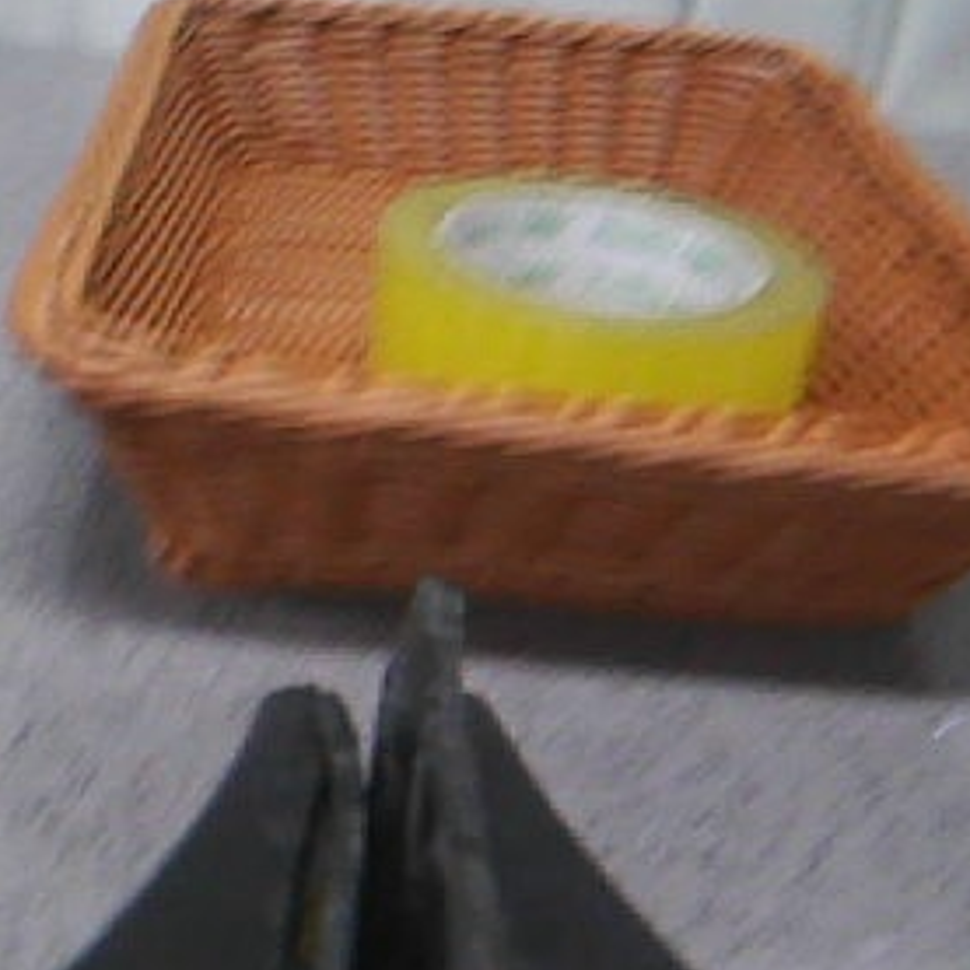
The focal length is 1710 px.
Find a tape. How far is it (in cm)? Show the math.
Pixel: (688, 316)
Edge pixels: (375, 270), (822, 311)
Size in pixels = √((822 − 375)² + (311 − 270)²) = 449 px
Actual size ≈ 10.4 cm
Depth = focal length × actual size / size in pixels = 1710 × 10.4 / 449 = 39.6 cm
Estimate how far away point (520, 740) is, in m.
0.342
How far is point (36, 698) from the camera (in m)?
0.338
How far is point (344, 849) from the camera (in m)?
0.103
